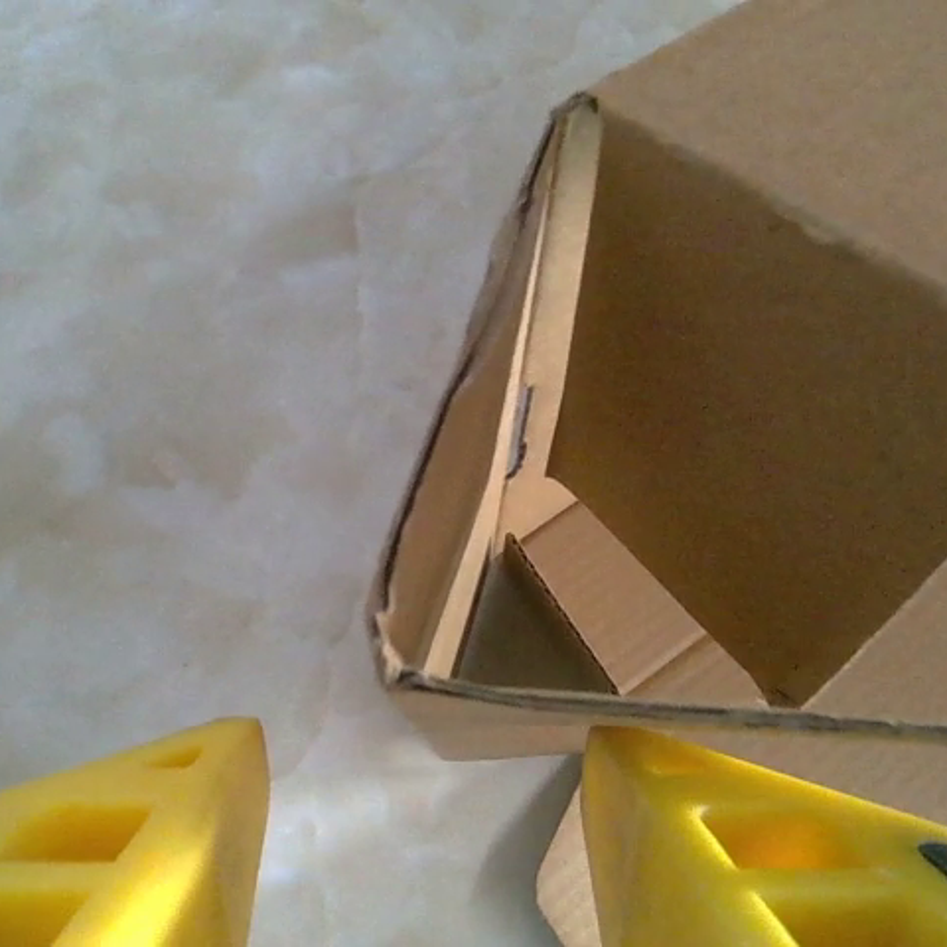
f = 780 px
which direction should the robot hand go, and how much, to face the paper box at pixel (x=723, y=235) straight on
Right: 26 millimetres; up: 61 millimetres
